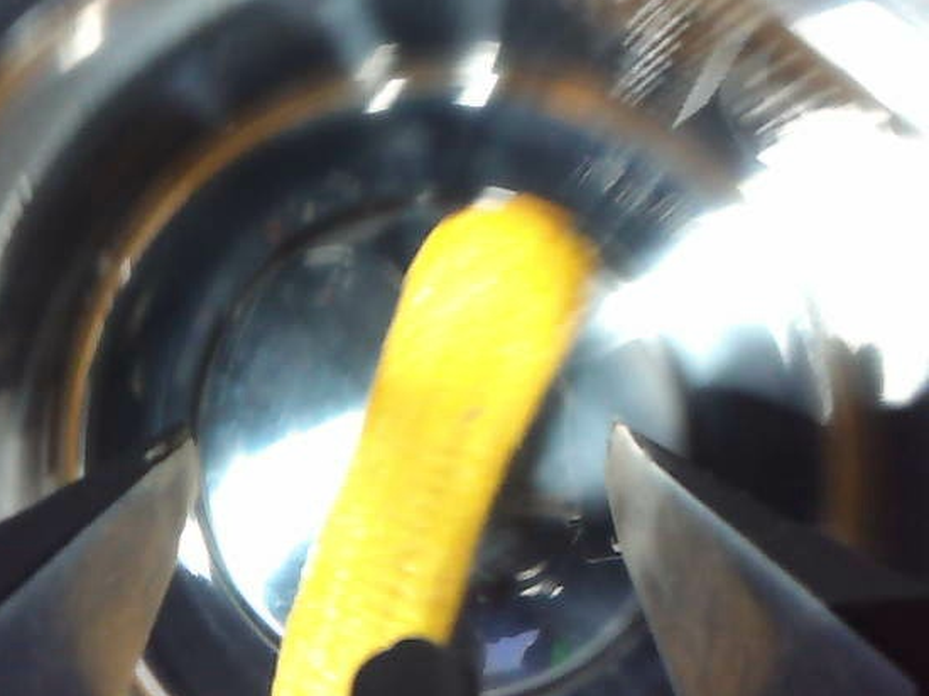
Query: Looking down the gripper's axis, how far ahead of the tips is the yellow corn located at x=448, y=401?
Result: 2.2 cm
